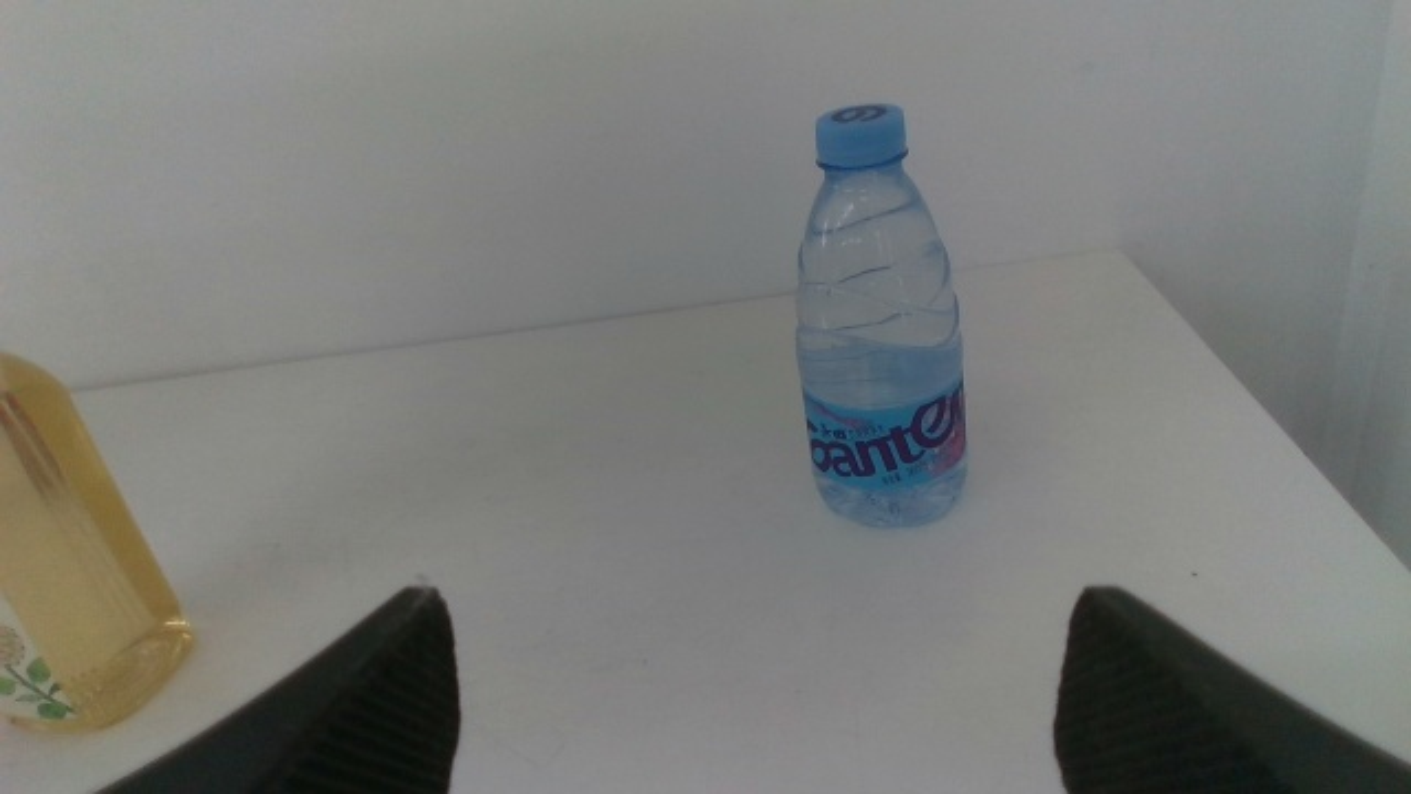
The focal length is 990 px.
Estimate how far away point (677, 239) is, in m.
0.621
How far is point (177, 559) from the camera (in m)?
0.478
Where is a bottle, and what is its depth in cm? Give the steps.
Position in the image: (874, 298)
Endpoints: (865, 107), (888, 525)
Span in pixels = √((888 - 865)² + (525 - 107)²) = 419 px
True span ≈ 16.4 cm
Depth = focal length × true span / span in pixels = 990 × 16.4 / 419 = 38.7 cm
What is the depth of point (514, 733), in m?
0.345
